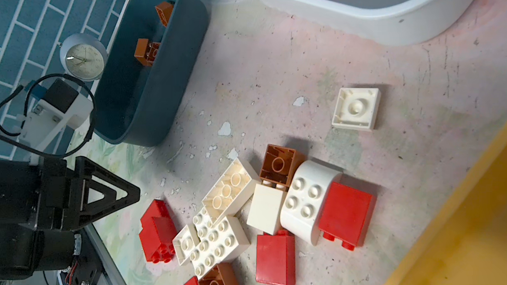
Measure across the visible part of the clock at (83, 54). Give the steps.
Physical size ≈ 8.5 cm
Endpoints: (75, 76), (90, 36)
Size in the image = √((90 - 75)² + (76 - 36)²) = 43 px
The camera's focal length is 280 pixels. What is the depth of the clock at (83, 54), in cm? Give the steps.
Depth = focal length · physical size / size in the image = 280 · 8.5 / 43 = 55.3 cm
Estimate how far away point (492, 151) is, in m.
0.133
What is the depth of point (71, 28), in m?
0.666
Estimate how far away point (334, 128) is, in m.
0.255
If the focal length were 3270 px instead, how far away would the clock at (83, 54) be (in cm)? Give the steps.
Depth = focal length · physical size / size in the image = 3270 · 8.5 / 43 = 646.4 cm
